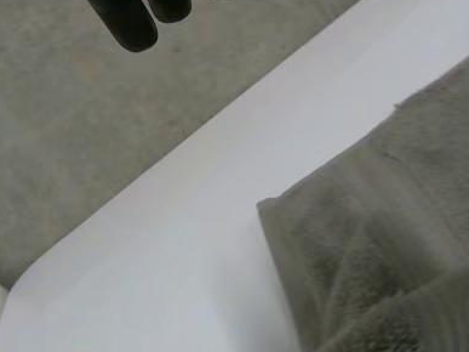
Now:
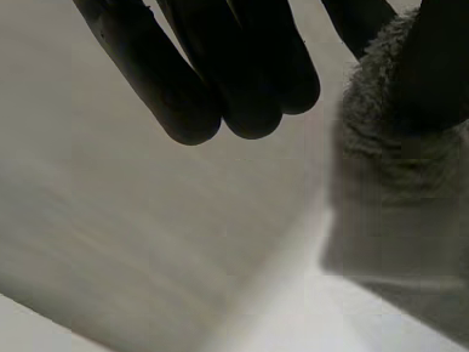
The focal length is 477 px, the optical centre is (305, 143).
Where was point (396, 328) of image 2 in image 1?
[199, 213]
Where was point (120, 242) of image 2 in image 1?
out of view
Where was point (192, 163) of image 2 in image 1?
[50, 50]
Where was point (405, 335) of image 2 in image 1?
[203, 217]
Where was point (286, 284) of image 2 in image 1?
[125, 193]
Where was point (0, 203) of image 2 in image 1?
out of view
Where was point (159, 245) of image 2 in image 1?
out of view
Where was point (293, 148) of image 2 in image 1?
[159, 63]
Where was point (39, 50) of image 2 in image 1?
out of view
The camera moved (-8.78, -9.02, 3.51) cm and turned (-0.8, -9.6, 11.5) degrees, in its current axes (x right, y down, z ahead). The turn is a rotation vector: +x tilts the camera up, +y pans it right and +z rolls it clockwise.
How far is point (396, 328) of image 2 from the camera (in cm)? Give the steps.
Same point in image 1: (199, 213)
Lens distortion: small
Corrected for the turn = (199, 213) rotated by (0.8, 9.6, -11.5) degrees = (295, 216)
Parallax in y = 216 - 328 = -112 px
Pixels from centre = 216 - 143 = 73 px
Depth = (focal length * move down - pixels from centre * move ahead) / parallax = (477 * (-9.02) - 73 * 3.51) / (-112) = (-4302.54 - 256.23) / (-112) = -4558.77 / (-112) = 40.7 cm
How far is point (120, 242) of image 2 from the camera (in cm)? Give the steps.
Same point in image 1: out of view, so can't triangulate
Depth by eye ~ 56.3 cm
